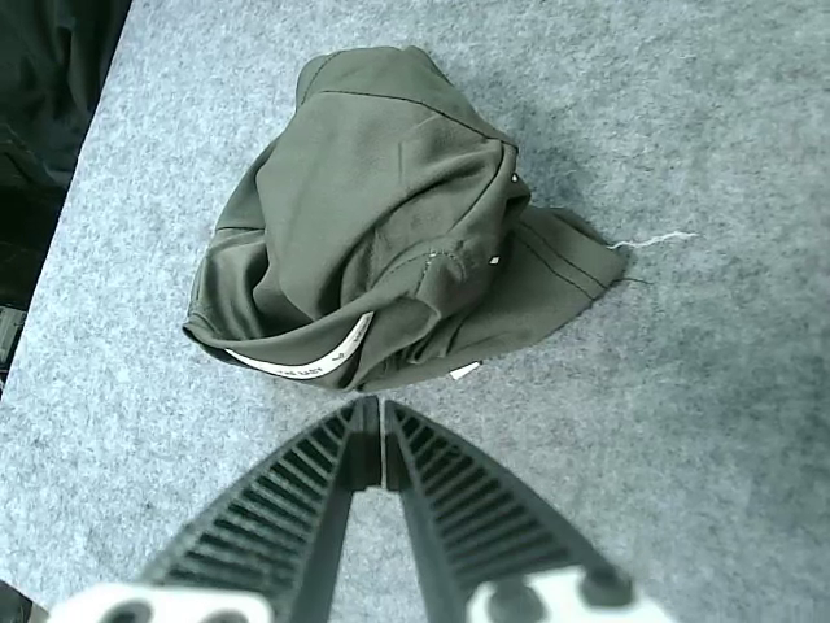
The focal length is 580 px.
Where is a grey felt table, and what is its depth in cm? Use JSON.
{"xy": [726, 388], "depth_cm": 21.0}
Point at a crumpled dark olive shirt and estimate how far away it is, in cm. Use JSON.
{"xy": [376, 232], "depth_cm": 20.2}
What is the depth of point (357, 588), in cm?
25.5
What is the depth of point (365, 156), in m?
0.20
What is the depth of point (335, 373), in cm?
23.1
